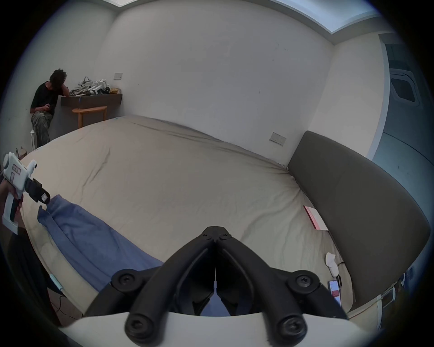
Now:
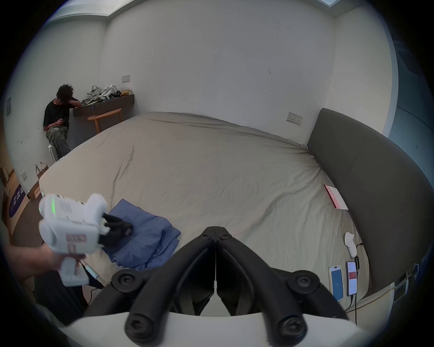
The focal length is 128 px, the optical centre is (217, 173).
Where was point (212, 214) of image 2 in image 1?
[185, 234]
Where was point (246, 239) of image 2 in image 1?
hidden
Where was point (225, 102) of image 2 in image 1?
[211, 116]
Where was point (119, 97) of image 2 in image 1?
[107, 95]
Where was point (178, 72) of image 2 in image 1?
[170, 79]
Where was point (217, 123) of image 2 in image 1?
[199, 136]
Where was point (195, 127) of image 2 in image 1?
[177, 137]
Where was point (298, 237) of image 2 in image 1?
[278, 259]
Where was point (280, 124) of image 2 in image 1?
[262, 143]
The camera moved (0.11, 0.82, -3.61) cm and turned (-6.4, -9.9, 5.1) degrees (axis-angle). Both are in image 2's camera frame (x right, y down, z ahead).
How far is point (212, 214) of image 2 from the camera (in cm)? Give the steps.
Same point in image 1: (185, 234)
Lens distortion: too large to triangulate
Depth by eye ~ 42.0 cm
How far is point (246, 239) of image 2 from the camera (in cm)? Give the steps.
Same point in image 1: hidden, so can't triangulate
Depth by eye ~ 36.2 cm
